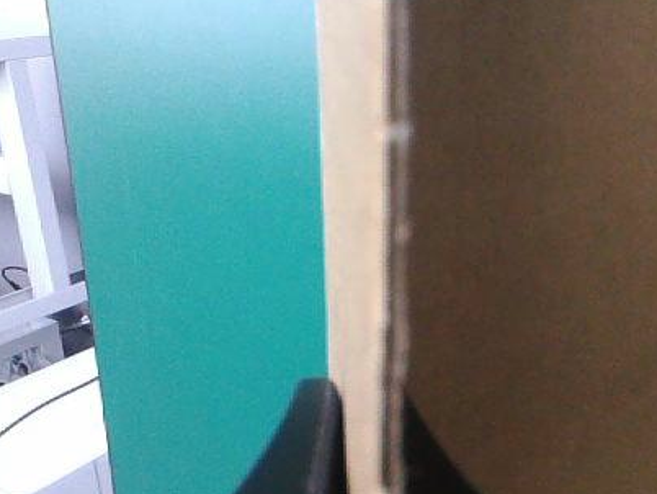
Is it the surface at (x=466, y=488) or the teal-green cover located at (x=188, y=200) that's farther from the camera?
the teal-green cover located at (x=188, y=200)
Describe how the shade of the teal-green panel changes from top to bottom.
It is pale and whitish at the top and becomes a deeper teal-green lower down.
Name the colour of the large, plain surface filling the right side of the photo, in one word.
Brown
how far is it the teal-green cover located at (x=188, y=200) to the surface at (x=278, y=69)
Give it in inches.
~3.8 inches
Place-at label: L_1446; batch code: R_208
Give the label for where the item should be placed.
L_1446
By what amount is the surface at (x=38, y=221) deeper than the surface at (x=64, y=458)? Give it in inches.
~22.2 inches
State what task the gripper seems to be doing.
The gripper seems to be reaching for or grasping the edge of an upright, panel-like object.
